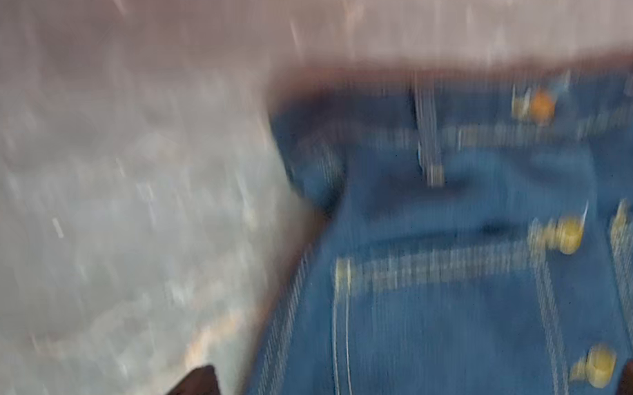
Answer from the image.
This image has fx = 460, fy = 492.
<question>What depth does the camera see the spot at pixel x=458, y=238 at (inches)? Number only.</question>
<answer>10.4</answer>
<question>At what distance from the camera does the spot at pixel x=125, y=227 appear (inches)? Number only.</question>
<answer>10.8</answer>
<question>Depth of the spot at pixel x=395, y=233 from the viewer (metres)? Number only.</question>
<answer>0.256</answer>
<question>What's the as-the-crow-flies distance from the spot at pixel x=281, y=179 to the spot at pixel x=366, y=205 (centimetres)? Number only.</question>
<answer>5.7</answer>
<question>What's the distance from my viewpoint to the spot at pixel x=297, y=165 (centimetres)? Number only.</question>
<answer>25.7</answer>
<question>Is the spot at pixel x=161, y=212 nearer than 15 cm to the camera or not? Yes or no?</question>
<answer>no</answer>
